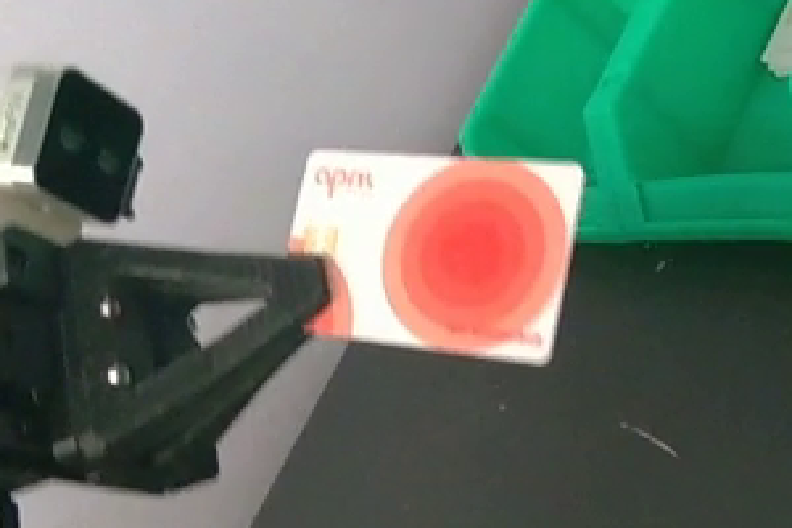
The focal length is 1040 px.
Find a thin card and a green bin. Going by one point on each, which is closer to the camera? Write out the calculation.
Thin card: at (447, 254), depth ≈ 27.9 cm
Green bin: at (629, 72), depth ≈ 48.6 cm
Comparison: 27.9 < 48.6
Answer: thin card
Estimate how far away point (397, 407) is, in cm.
65.5
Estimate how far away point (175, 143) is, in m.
0.725
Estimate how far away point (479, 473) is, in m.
0.560
